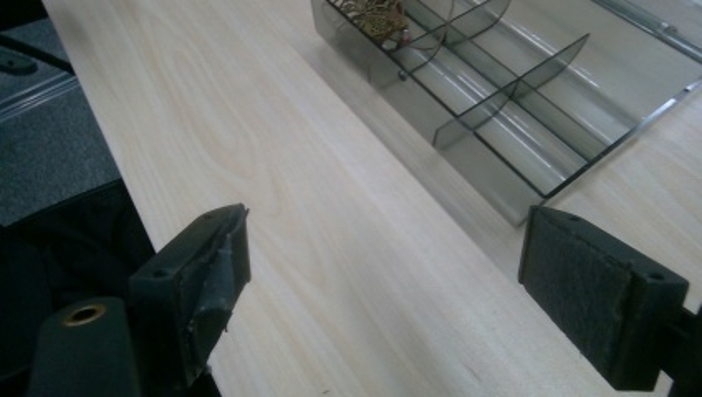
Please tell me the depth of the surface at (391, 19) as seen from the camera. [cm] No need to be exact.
22
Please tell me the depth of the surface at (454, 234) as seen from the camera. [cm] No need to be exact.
18
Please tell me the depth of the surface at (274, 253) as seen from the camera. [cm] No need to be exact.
18
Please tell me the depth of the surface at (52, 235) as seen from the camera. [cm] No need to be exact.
30
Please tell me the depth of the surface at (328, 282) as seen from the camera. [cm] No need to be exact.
18
